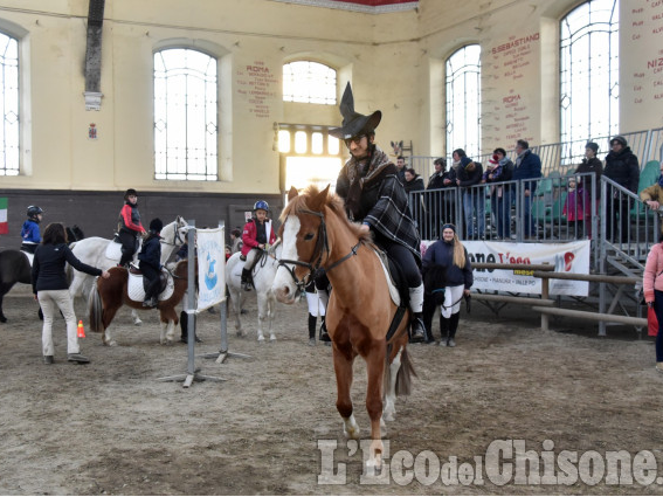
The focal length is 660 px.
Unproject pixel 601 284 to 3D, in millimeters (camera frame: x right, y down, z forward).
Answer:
(4223, 567, 10368)

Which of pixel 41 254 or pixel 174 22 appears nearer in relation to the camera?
pixel 41 254

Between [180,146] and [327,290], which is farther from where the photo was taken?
[180,146]

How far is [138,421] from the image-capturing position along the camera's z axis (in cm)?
592

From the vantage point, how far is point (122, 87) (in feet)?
60.1

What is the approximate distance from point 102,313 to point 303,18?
43.4 ft

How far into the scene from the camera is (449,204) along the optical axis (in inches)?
517

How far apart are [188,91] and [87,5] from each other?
137 inches

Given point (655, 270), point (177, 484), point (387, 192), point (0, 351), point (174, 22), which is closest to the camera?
point (177, 484)

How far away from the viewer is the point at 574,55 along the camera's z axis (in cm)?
1577

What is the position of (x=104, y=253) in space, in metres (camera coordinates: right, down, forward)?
(-4.19, 0.09, 12.31)

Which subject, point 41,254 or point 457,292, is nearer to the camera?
point 41,254

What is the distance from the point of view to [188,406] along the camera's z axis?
21.2 feet

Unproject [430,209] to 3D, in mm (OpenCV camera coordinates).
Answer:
(2054, -797, 13724)

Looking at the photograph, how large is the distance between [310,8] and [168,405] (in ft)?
53.6

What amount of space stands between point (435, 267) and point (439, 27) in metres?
11.3

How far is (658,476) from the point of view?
4.43m

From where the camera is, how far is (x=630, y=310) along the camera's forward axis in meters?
12.4

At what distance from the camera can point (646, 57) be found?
13607 millimetres

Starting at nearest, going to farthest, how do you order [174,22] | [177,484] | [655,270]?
[177,484] → [655,270] → [174,22]

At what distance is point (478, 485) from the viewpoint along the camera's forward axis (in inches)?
169

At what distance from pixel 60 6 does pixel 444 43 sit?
10.6 meters

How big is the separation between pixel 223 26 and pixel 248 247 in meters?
10.7
